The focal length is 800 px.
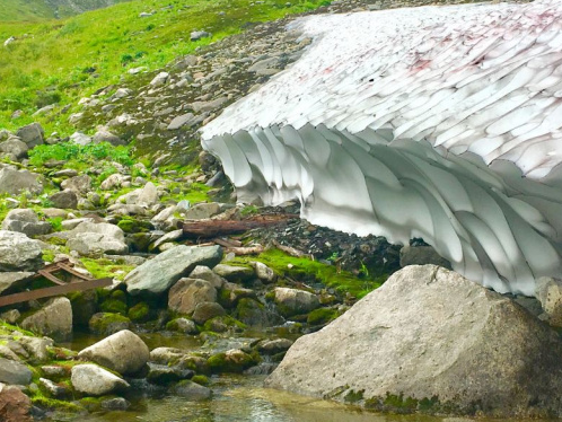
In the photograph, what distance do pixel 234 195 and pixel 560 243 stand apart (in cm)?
711

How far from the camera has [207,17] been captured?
92.7 feet

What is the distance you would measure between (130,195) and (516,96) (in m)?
7.26

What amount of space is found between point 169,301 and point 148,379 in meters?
1.65

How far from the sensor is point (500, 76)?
6.40 meters

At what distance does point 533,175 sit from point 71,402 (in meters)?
3.30

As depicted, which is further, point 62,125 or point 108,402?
point 62,125

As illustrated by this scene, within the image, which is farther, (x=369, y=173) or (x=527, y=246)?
(x=369, y=173)

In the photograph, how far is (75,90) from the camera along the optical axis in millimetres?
22664

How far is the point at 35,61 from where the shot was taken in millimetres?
29124

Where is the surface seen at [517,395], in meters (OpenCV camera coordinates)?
(1.58, 1.23, 5.33)

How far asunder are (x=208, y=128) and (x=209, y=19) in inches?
588

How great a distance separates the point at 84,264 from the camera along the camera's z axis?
8.41m

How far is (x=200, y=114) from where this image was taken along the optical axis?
15993mm

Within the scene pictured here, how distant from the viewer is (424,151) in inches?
247

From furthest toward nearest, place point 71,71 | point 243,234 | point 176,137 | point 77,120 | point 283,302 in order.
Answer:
point 71,71, point 77,120, point 176,137, point 243,234, point 283,302

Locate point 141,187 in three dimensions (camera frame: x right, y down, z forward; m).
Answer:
(-2.17, -0.37, 12.70)

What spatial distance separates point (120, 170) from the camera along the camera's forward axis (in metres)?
14.1

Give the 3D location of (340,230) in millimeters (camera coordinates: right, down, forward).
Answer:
(699, 229, 9420)

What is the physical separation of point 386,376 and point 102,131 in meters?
12.5

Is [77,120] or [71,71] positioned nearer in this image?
[77,120]

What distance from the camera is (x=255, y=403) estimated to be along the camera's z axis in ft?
18.7

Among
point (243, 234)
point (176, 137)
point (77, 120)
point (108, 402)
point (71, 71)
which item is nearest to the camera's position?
point (108, 402)
